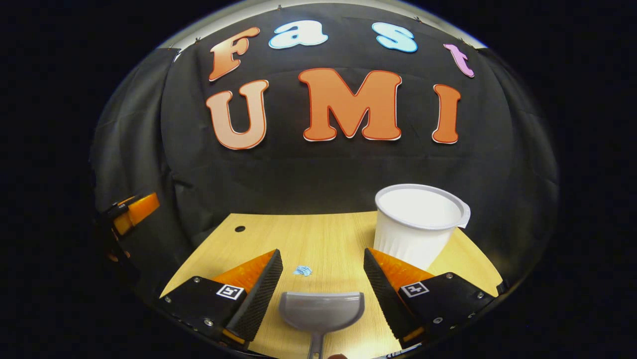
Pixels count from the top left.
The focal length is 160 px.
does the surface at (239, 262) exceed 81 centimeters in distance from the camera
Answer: No.
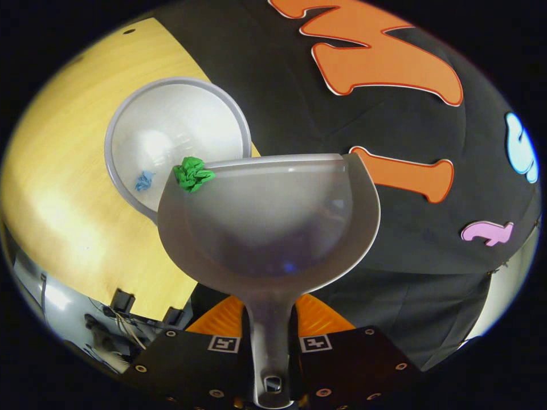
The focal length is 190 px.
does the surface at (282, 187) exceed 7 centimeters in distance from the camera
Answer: Yes.
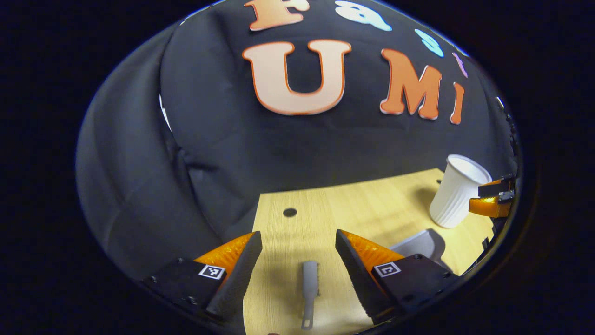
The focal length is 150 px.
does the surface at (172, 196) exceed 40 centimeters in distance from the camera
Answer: No.
